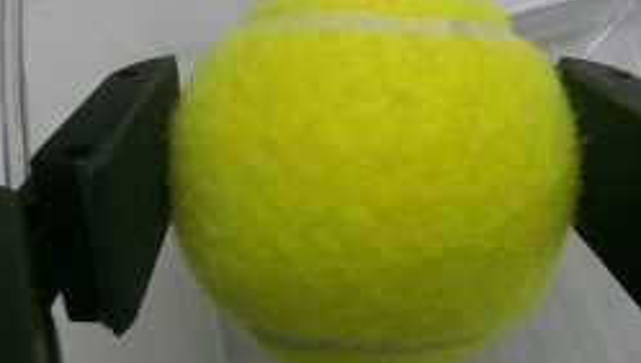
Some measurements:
Relative to the camera, the surface at (626, 271) sits at a depth of 87 millimeters.
Going straight from the surface at (256, 302) to the surface at (88, 207) covers 25 millimeters.
The camera depth at the surface at (50, 361) is 57 millimeters.
In this image, the depth of the surface at (124, 248) is roughly 81 millimeters.
Taking depth into account, the surface at (626, 271) and the surface at (124, 248) are 76 millimeters apart.
The distance between the camera and the surface at (418, 333) comes out to 71 millimeters.
Taking depth into account, the surface at (418, 333) and the surface at (50, 361) are 42 millimeters apart.
